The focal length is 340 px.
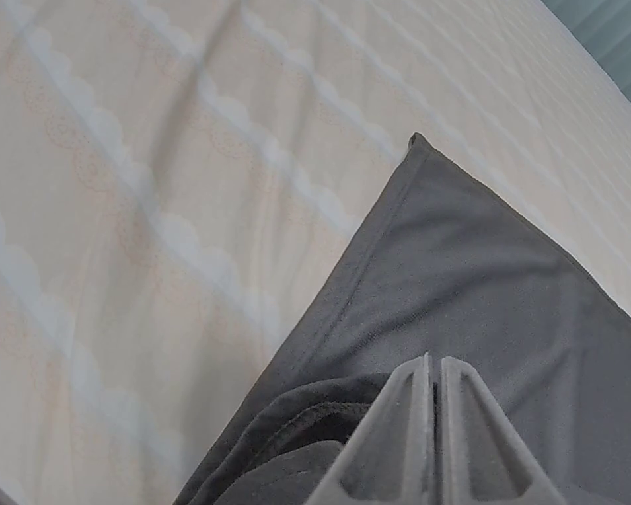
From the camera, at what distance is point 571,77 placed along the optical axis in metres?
0.544

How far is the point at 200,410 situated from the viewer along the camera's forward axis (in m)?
0.156

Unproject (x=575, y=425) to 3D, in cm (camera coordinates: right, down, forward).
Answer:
(18.9, 14.9, 21.0)

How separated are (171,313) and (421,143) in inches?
8.14

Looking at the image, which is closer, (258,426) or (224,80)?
(258,426)

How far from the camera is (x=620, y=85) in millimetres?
957

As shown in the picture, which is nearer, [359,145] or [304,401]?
[304,401]

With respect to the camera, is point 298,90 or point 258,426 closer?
point 258,426

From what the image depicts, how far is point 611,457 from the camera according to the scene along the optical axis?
0.686 feet

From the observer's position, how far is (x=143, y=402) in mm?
149

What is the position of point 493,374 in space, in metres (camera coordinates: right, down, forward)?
(0.112, 0.086, 0.205)

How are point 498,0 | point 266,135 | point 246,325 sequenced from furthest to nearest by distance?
point 498,0 → point 266,135 → point 246,325

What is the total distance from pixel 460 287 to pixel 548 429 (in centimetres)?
12.8

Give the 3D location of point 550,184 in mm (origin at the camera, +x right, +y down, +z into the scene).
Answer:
(264, -73, 324)

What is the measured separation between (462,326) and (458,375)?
14.4 centimetres

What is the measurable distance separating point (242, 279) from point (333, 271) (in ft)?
0.163

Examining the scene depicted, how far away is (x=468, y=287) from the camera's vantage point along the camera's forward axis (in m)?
0.223

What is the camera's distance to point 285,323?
7.23 inches

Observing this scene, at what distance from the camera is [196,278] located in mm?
176

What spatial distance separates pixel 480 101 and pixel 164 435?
0.395 metres

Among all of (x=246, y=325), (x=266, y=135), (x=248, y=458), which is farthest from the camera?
(x=266, y=135)

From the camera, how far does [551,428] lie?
0.203 meters

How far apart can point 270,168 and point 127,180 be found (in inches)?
3.17
